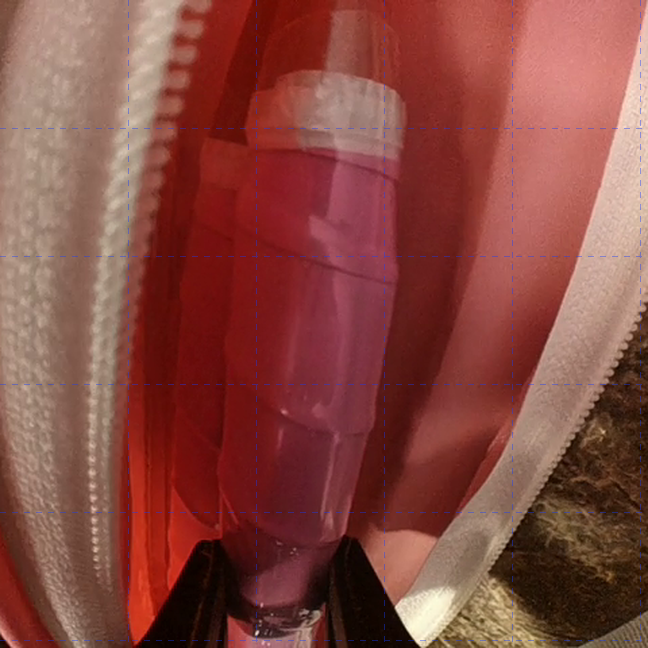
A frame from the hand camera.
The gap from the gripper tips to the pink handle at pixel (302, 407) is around 2 in.
